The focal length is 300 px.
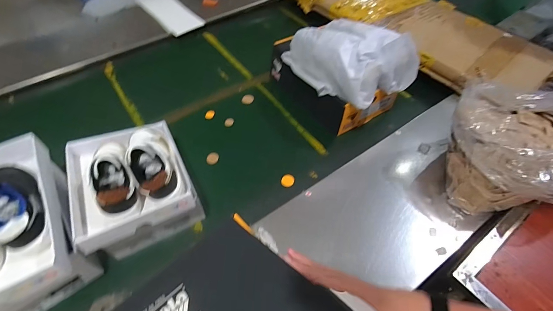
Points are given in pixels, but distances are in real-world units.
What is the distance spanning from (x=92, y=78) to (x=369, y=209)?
2.950ft

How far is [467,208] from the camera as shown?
58.8cm

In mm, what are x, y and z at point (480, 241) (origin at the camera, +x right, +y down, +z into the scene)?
(373, 157, 541)

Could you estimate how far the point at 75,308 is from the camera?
1.746 ft

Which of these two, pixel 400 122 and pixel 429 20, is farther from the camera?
pixel 429 20

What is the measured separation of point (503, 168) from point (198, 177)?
1.988 ft

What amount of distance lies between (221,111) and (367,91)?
0.40 metres

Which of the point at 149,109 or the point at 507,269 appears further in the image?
the point at 149,109

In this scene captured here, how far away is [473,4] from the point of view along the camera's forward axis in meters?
1.07

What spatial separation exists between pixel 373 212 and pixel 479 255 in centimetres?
19.0

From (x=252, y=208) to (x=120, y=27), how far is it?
833 millimetres

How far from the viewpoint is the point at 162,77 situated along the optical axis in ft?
2.91

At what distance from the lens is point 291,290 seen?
336 mm

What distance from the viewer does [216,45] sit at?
1035 millimetres

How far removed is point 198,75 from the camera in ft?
2.97

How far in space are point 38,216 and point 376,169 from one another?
2.104ft

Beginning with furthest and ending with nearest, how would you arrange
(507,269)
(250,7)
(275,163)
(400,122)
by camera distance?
(250,7) → (400,122) → (275,163) → (507,269)

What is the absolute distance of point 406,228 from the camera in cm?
58.1

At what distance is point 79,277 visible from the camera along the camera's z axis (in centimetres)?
52.8

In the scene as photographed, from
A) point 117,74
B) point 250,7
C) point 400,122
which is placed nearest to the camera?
point 400,122

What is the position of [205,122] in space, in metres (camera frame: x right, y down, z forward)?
(-0.192, -0.090, 0.803)

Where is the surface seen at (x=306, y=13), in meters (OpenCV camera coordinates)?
(0.114, -0.529, 1.108)
